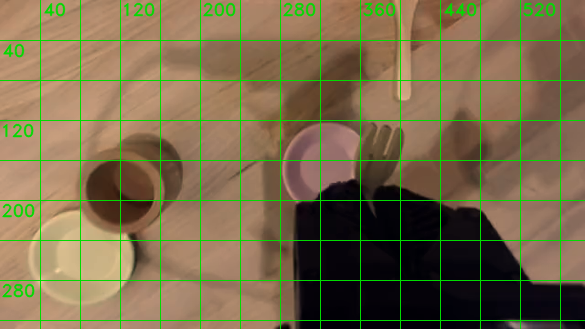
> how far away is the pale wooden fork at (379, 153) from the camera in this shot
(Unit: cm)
Approximately 19.2 centimetres.
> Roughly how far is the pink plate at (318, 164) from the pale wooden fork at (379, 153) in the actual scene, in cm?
Approximately 10.5 centimetres.
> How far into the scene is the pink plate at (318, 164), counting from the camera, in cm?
Approximately 29.3 centimetres.
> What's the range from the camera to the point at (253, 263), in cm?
Approximately 30.2 centimetres.
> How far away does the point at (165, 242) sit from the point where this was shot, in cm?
Approximately 28.9 centimetres.
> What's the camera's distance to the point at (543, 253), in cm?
Approximately 34.2 centimetres.
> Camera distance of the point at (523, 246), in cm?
Approximately 33.8 centimetres.
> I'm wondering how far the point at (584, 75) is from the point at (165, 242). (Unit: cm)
Approximately 42.4 centimetres.
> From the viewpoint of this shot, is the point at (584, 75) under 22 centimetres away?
No.
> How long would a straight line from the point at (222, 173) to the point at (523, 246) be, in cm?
Approximately 30.9 centimetres.
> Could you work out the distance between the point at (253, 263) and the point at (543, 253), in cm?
Approximately 29.6 centimetres.
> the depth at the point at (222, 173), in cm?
Approximately 28.8 centimetres.
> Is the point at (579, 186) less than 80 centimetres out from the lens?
Yes.
